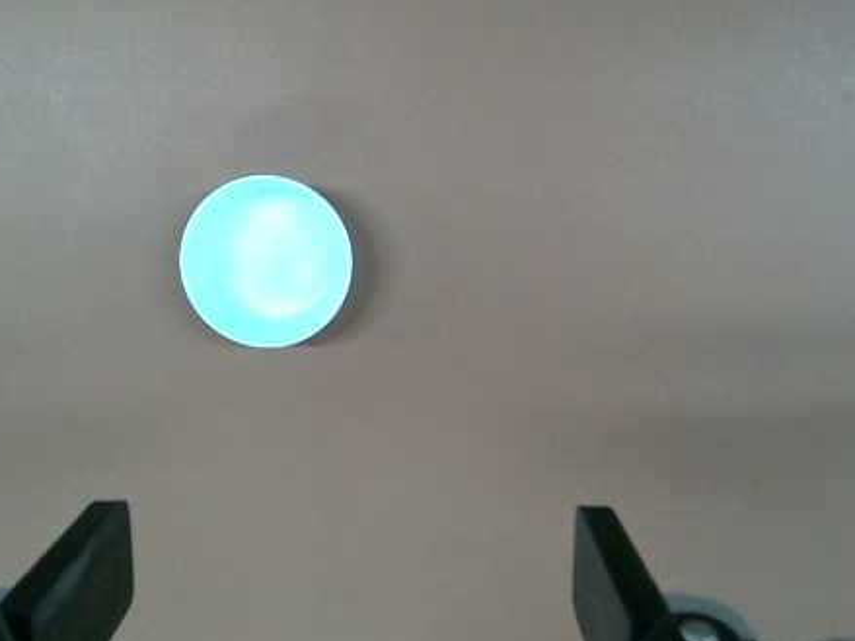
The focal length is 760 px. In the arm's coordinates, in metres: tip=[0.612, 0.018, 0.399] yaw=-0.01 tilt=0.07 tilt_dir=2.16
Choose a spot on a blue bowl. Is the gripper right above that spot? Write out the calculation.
Blue bowl: pixel (269, 262)
Where the gripper would land: (412, 297)
Gap right in the picture: about -0.103 m
Gap up in the picture: about 0.028 m
Picture right, in the arm's axes = (cos(yaw), sin(yaw)) = (cos(-0.01), sin(-0.01)) = (1.000, -0.010)
Picture up, in the arm's axes = (-sin(yaw), cos(yaw)) = (0.010, 1.000)
Move = gap right * picture right + gap up * picture up = -0.103 * (1.000, -0.010) + 0.028 * (0.010, 1.000) = (-0.103, 0.029) m
New position = tip + move = (0.612, 0.018) + (-0.103, 0.029) = (0.509, 0.047) m
Length of the move = sqrt((-0.103)^2 + 0.029^2) = 0.107 m
Lined up (within 0.02 m)? 0.107 >= 0.02, so no
